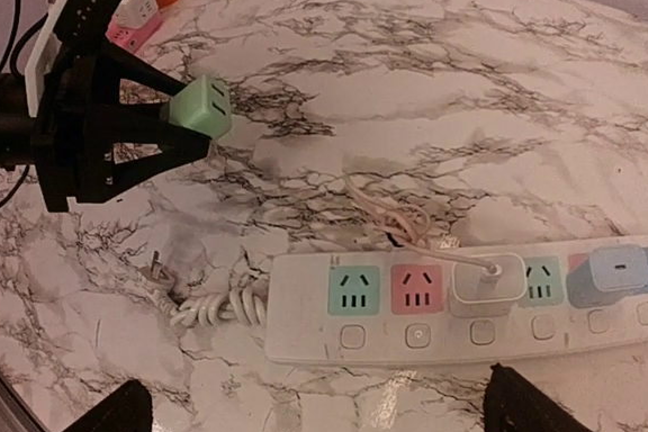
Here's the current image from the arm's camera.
The green plug won't move. To reach it, does the power strip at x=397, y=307 go up or down in the image?
Up.
Which lateral direction should the end effector move to line up with the green plug?
Left.
Would you say my fingertips are to the left of the power strip? Yes or no?
Yes.
With a forward move of 7 centimetres, do the fingertips end up short of where they'd be level with the power strip? Yes or no?
Yes.
